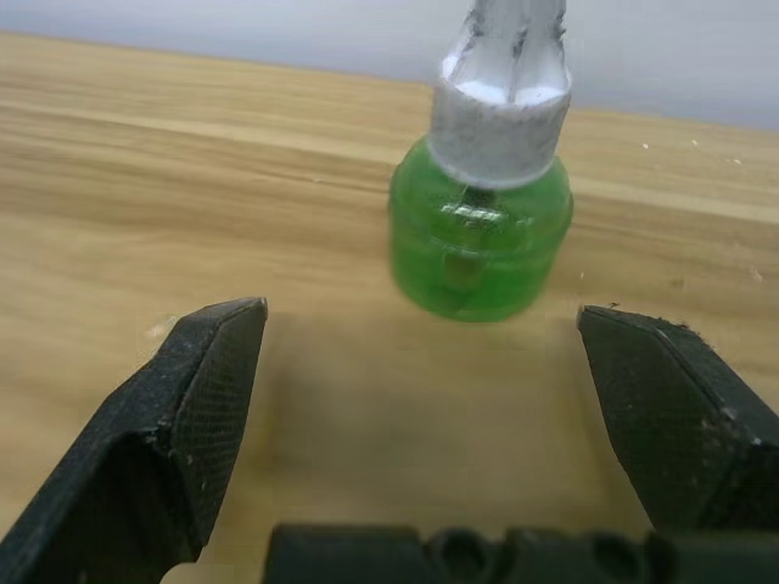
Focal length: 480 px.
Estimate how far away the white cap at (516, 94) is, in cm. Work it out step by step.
Physical span: about 2.3 cm
Opposite edges: (435, 94), (570, 94)
Span in the image = 570 - 435 = 135 px
Distance from the camera = focal length * physical span / span in the image = 480 * 2.3 / 135 = 8.2 cm
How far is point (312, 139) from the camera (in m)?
0.164
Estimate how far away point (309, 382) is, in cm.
10.5
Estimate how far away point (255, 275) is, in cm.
12.6
